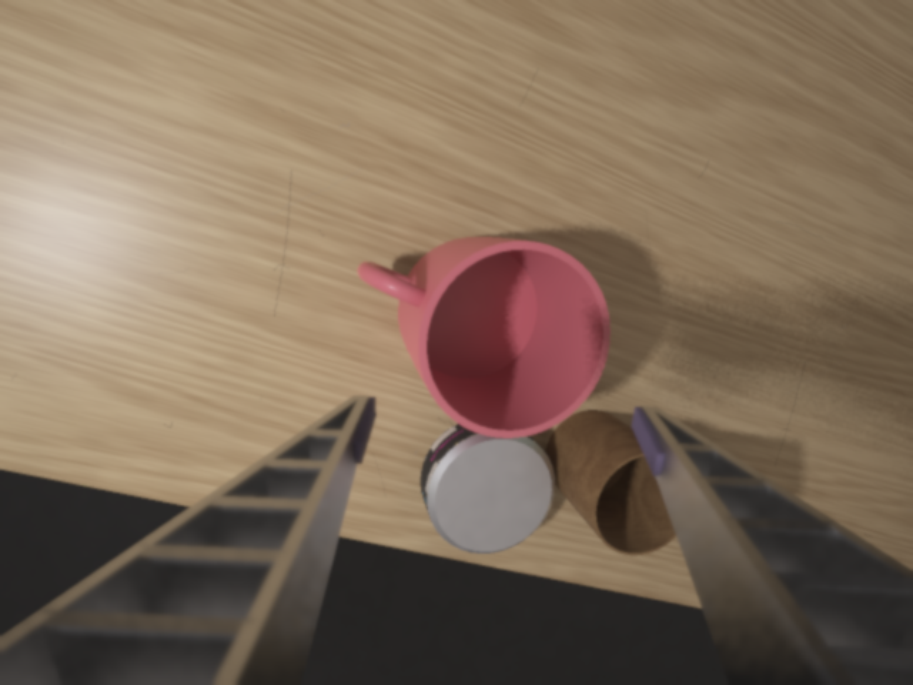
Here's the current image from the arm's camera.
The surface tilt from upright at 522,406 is 1°.
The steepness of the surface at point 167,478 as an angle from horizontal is 0°.
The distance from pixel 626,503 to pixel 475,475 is 11.5 cm.
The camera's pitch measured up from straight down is 18°.
